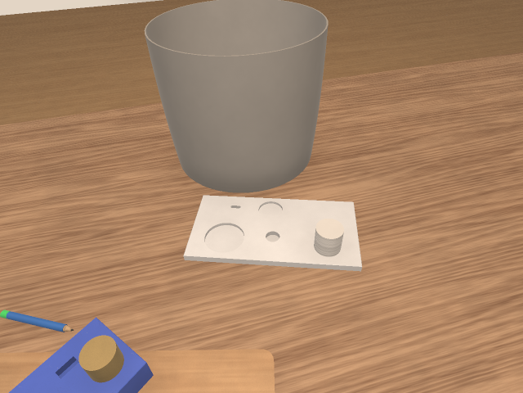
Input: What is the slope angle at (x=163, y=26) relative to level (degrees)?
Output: ~90 degrees
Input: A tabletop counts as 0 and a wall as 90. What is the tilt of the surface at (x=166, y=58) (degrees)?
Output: ~90 degrees
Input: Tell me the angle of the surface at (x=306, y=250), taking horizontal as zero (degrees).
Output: ~0 degrees
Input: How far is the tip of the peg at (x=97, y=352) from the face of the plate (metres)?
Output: ~0.02 m
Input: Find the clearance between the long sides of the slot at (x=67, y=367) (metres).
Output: ~0.01 m
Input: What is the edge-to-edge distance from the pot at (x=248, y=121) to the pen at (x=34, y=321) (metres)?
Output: ~0.24 m
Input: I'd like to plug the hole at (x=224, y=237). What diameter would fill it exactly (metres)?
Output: ~0.05 m
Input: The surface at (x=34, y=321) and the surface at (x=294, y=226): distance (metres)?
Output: ~0.30 m
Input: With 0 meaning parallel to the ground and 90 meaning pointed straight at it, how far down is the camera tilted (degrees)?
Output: ~42 degrees
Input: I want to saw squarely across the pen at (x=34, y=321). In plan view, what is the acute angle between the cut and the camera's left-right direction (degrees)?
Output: ~75 degrees
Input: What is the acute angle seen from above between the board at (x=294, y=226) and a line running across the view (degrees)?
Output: ~6 degrees
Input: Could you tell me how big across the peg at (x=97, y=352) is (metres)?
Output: ~0.03 m
